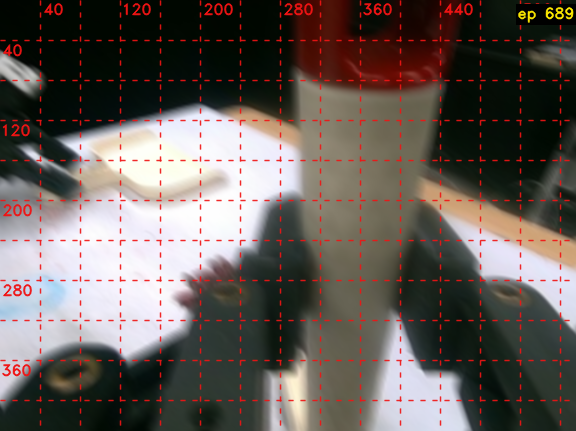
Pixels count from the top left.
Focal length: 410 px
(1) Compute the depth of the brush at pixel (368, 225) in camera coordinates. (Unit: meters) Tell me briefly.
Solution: Roughly 0.08m.
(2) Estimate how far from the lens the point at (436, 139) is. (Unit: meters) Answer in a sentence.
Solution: It's roughly 2.09m from the lens.
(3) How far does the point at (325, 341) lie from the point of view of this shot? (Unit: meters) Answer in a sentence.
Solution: The depth is 0.10m.
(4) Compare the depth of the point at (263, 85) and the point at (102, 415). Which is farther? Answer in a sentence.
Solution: The point at (263, 85) is more distant.
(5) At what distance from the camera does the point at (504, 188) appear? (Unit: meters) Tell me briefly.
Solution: About 1.78m from the camera.
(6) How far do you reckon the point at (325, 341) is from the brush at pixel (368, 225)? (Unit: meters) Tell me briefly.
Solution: 0.04m
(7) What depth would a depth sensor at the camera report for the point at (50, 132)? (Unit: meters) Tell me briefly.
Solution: Maybe 1.21m.
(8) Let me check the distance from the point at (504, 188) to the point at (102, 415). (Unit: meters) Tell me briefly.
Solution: Approximately 2.00m.
